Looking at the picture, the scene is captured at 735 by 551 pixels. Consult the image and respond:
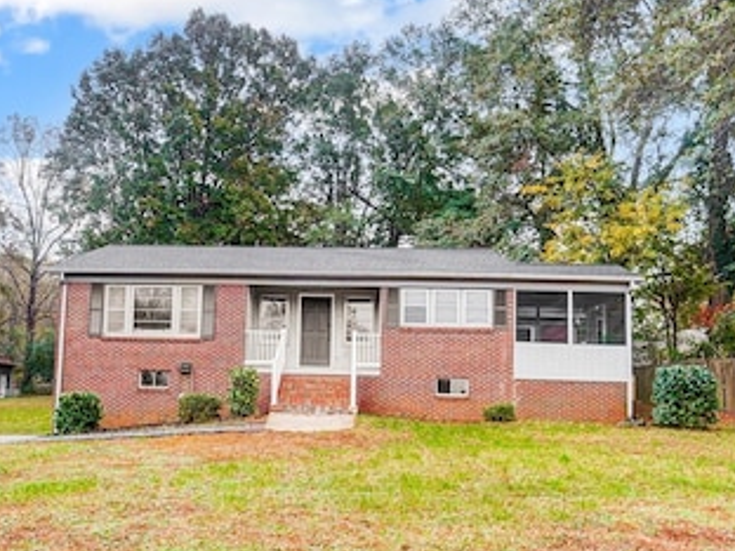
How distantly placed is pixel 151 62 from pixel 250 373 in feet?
79.8

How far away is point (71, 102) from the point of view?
107ft

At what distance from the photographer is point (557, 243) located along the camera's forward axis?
20.4m

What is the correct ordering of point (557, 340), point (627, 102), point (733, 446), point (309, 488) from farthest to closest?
point (557, 340) → point (627, 102) → point (733, 446) → point (309, 488)

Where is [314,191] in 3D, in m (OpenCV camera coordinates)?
(-2.76, -3.94, 31.90)

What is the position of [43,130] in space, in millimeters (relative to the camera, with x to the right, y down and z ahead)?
(-17559, -7672, 34147)

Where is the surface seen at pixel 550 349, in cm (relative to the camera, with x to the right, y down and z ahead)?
(421, 182, 1533)

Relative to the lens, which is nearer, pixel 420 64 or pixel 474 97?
pixel 474 97

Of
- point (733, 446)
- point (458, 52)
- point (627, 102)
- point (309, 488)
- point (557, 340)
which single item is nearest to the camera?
point (309, 488)

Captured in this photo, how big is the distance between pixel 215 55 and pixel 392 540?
32694mm

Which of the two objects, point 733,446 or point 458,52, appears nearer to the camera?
point 733,446

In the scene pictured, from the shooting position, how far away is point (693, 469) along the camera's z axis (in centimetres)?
788

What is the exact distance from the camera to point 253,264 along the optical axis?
628 inches

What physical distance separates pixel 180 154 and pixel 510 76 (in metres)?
16.0

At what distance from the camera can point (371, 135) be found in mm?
31327

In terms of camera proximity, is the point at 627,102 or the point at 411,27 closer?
the point at 627,102

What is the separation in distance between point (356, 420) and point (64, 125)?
89.7ft

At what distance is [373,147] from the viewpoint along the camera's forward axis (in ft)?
102

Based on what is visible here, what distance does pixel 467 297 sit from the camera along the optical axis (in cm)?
1551

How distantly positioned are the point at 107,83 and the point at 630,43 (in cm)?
2469

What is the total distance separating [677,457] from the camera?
8.81 m

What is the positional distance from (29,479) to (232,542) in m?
3.48

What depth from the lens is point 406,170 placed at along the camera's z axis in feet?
96.0
